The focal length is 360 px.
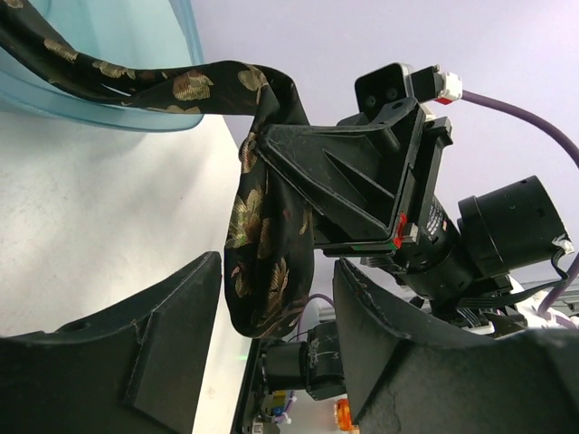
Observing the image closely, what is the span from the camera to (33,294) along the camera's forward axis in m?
0.222

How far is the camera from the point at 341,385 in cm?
41.7

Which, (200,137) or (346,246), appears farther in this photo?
(200,137)

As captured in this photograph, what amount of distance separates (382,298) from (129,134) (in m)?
0.314

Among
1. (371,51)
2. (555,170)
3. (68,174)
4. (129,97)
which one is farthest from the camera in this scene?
(555,170)

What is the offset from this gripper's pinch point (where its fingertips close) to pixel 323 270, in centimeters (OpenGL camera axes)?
(8.5, -9.4, -65.1)

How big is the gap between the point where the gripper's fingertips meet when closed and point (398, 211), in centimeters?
7.5

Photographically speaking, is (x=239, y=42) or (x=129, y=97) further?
(x=239, y=42)

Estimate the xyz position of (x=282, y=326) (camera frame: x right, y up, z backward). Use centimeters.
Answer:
(-0.2, -4.4, -14.8)

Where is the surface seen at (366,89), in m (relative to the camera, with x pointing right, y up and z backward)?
(0.058, 0.096, -0.259)

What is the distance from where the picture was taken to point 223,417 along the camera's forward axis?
0.389 metres

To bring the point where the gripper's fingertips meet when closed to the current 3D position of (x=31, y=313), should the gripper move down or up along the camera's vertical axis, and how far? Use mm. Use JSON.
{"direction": "down", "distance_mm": 40}

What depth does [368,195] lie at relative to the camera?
0.181m

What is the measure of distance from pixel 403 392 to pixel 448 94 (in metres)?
0.232

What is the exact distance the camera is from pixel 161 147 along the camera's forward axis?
0.378 meters

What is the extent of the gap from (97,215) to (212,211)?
0.184 metres

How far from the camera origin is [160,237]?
35.0cm

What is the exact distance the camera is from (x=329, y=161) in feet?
0.547

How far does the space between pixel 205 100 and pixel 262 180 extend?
0.157 feet

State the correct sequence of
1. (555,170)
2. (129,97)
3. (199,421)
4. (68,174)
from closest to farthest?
(129,97) < (68,174) < (199,421) < (555,170)

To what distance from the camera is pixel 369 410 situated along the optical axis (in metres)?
0.082

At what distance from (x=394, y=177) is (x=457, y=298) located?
132 millimetres

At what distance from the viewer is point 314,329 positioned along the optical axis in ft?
1.536

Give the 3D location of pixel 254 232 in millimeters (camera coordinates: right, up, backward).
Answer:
(-14, -5, -146)

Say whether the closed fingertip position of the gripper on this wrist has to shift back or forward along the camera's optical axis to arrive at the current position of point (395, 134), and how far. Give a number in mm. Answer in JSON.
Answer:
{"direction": "forward", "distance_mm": 57}

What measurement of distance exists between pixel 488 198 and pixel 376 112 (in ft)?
0.319
